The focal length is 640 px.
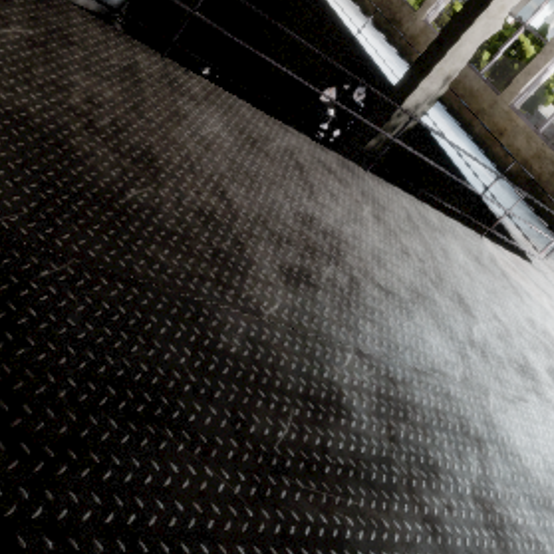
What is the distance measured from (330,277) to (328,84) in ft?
45.4

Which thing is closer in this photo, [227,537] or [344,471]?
[227,537]

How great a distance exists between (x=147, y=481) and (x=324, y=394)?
1.06 m

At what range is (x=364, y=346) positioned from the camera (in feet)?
11.1

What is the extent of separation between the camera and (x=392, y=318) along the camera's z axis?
3842 millimetres

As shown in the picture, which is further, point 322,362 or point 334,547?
point 322,362

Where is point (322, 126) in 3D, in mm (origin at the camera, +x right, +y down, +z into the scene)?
(1262, -4114, 16778)

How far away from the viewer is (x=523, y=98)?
11.6 metres

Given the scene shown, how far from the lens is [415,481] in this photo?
2.82 metres

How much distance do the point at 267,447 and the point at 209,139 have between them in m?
2.22

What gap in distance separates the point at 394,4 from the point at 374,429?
586 inches

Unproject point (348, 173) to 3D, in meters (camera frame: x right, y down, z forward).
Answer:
(0.62, -0.90, 5.34)

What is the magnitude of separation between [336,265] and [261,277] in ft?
2.64

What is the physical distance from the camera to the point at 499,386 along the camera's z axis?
4.15 m

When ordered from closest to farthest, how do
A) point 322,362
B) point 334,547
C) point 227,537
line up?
1. point 227,537
2. point 334,547
3. point 322,362

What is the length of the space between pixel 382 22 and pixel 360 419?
48.5 feet

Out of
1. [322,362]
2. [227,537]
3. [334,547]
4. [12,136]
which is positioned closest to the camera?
[227,537]

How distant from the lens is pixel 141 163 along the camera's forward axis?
325 centimetres

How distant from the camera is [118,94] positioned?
3634 mm

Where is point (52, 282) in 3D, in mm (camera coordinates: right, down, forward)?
(-772, 9, 2289)

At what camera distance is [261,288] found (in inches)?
123

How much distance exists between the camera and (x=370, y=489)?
8.50 ft

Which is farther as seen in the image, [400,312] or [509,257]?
[509,257]
